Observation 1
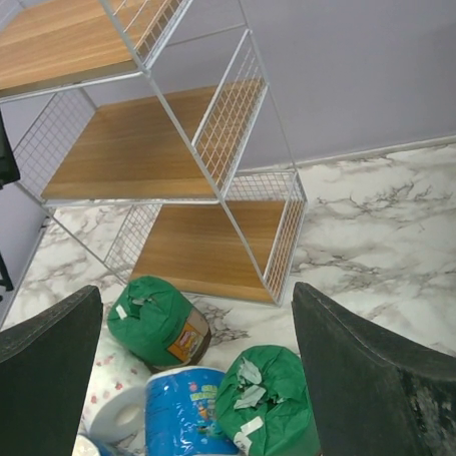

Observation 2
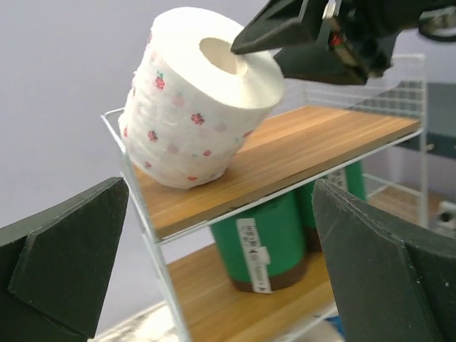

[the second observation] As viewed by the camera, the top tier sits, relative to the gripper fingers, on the right.
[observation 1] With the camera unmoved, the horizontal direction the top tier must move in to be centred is right.
